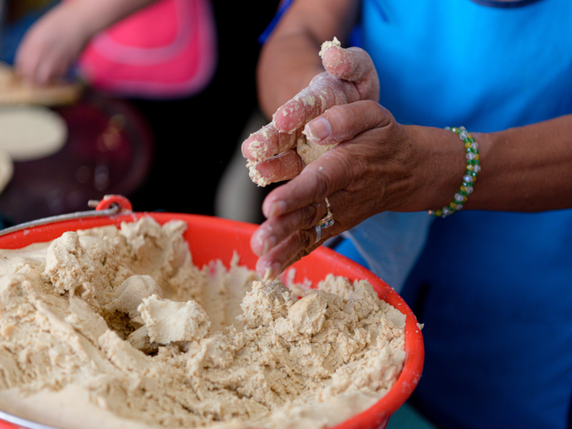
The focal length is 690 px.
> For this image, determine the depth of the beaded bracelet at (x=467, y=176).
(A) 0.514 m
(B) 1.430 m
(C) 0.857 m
(A)
